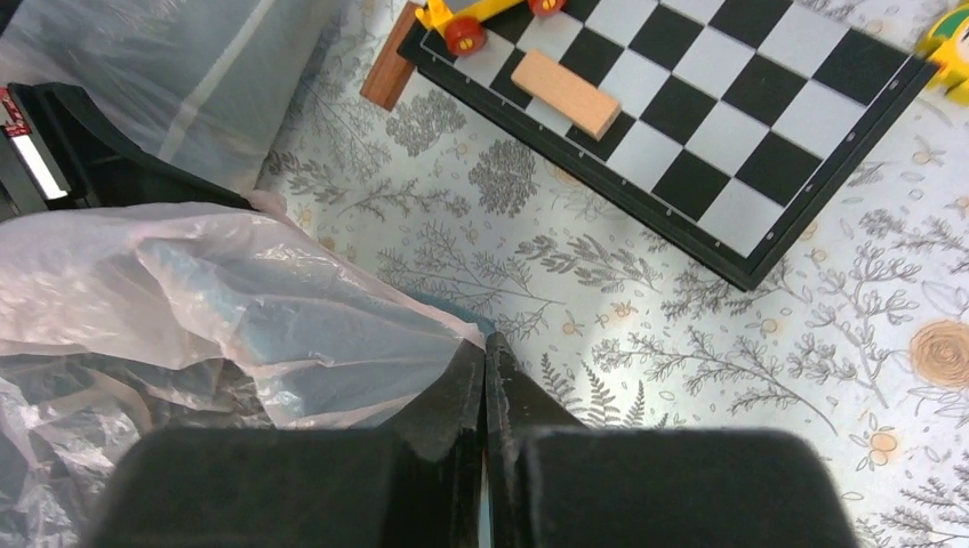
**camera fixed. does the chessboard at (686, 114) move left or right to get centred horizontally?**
left

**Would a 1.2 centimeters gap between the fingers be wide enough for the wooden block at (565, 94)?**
no

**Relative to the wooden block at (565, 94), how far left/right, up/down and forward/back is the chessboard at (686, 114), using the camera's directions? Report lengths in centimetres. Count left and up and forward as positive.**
-7.6, -1.8, -1.3

